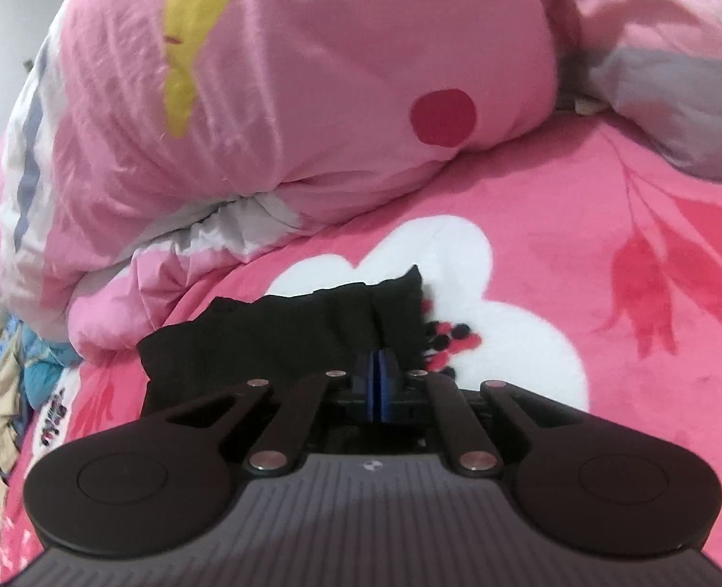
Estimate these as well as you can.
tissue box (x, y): No tissue box in this image
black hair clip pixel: No black hair clip in this image
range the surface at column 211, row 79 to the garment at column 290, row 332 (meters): 0.169
